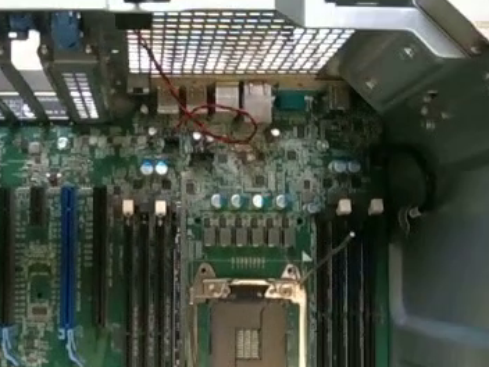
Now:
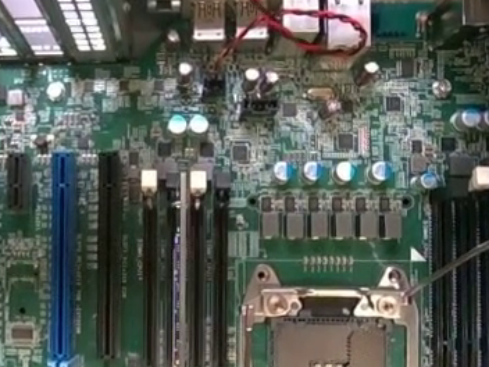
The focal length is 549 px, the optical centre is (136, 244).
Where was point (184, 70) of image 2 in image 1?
[151, 132]
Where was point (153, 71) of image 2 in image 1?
[130, 131]
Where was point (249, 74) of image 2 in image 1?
[195, 135]
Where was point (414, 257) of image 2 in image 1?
[305, 258]
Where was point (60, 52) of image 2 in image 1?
[66, 117]
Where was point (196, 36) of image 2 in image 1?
[159, 110]
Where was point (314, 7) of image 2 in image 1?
[235, 96]
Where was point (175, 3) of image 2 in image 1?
[145, 90]
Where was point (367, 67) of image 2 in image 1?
[272, 132]
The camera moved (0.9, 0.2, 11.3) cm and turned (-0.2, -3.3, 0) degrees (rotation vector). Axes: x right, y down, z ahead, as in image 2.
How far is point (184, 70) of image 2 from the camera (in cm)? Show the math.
Match in image 1: (151, 132)
Lens distortion: small
Without the rotation = (151, 132) rotated by (0.2, 3.3, 0) degrees = (183, 130)
Parallax in y = 130 - 70 = 60 px
Pixels from centre = 130 - 244 = -114 px
Depth = (focal length * move down - pixels from centre * move ahead) / parallax = (549 * 0.2 - (-114) * 11.3) / 60 = (109.8 - (-1288.2)) / 60 = 1398 / 60 = 23.3 cm
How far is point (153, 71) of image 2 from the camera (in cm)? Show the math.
Match in image 1: (130, 131)
Lens distortion: small
Without the rotation = (130, 131) rotated by (0.2, 3.3, 0) degrees = (162, 129)
Parallax in y = 129 - 71 = 58 px
Pixels from centre = 129 - 244 = -115 px
Depth = (focal length * move down - pixels from centre * move ahead) / parallax = (549 * 0.2 - (-115) * 11.3) / 58 = (109.8 - (-1299.5)) / 58 = 1409.3 / 58 = 24.3 cm
